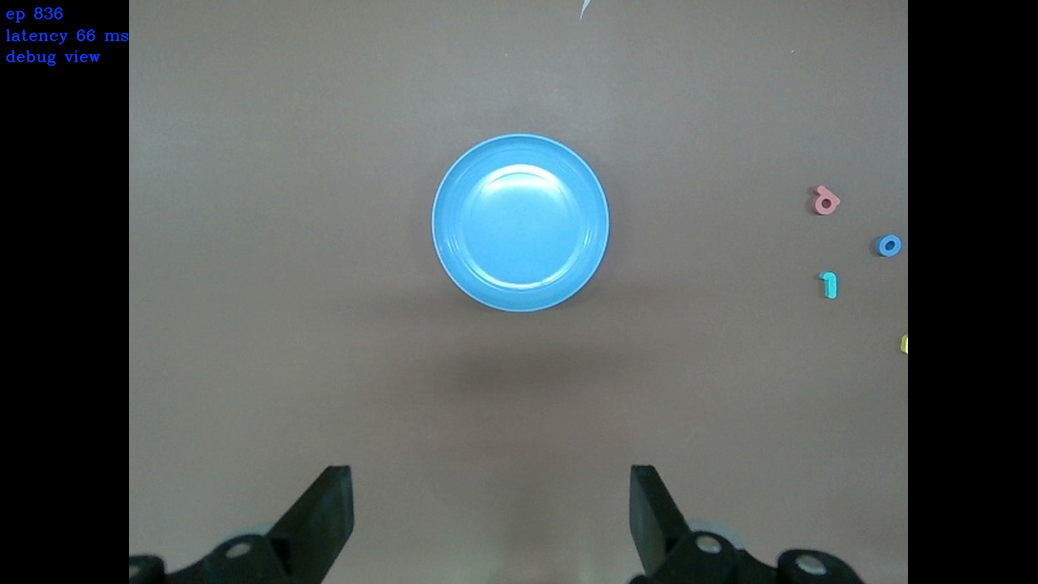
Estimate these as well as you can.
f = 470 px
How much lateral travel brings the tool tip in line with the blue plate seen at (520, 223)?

Right 0.3 in

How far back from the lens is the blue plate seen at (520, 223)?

~21.2 in

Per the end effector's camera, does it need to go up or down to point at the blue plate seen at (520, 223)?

Up

